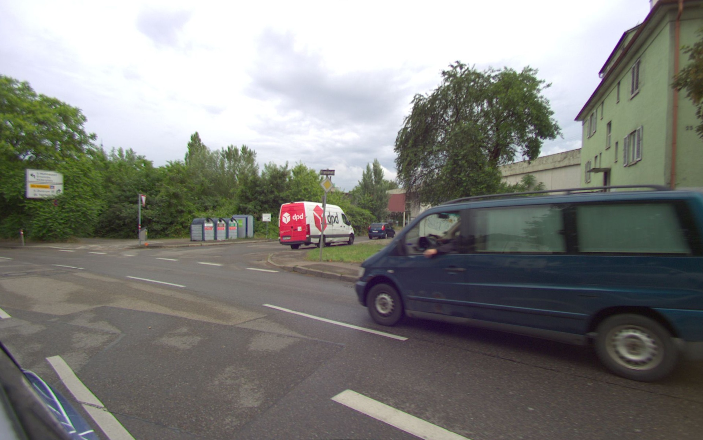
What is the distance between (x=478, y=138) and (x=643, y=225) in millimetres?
11939

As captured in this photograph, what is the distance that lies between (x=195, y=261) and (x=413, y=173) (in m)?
9.73

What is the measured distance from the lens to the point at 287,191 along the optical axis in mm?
37015

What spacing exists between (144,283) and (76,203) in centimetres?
2078

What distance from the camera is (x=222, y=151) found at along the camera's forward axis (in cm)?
3866

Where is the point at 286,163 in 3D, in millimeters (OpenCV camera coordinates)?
(-7215, -6519, 44210)

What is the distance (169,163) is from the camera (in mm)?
42128

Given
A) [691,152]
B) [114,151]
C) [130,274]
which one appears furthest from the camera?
[114,151]

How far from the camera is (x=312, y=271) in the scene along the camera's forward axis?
10852mm

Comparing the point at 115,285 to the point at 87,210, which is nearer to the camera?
the point at 115,285

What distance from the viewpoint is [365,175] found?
51938 millimetres

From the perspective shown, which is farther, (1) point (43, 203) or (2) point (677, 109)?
(1) point (43, 203)

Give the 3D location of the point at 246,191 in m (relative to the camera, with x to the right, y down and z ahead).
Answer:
(-9.44, -2.46, 34.51)

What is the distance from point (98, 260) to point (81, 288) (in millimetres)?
8704

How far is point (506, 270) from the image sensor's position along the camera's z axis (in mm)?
4366

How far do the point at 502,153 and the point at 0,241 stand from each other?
110 ft

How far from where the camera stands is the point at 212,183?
3656cm

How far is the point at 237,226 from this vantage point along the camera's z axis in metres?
28.9

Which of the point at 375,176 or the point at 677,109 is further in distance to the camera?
the point at 375,176

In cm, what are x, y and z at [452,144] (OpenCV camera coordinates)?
(384, -260, 1322)

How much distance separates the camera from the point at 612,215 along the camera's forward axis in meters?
3.70

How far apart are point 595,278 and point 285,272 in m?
8.90

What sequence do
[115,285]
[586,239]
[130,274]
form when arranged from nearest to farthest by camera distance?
[586,239]
[115,285]
[130,274]
